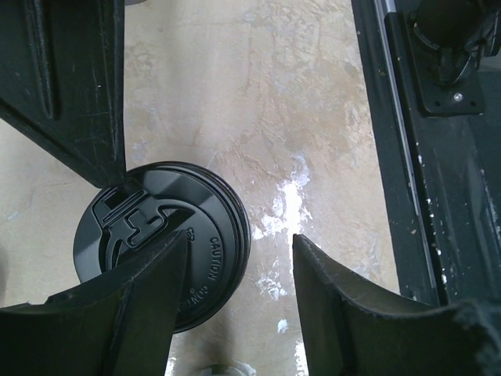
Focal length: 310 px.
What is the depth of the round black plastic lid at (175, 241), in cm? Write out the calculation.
Real span ≈ 8.5 cm
Edges: (94, 198), (242, 278)
Apparent span = √((242 - 94)² + (278 - 198)²) = 168 px
Distance = focal length × real span / apparent span = 310 × 8.5 / 168 = 15.7 cm
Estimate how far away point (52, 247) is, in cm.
24.4
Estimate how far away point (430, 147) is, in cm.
30.4
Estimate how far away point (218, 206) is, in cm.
15.8
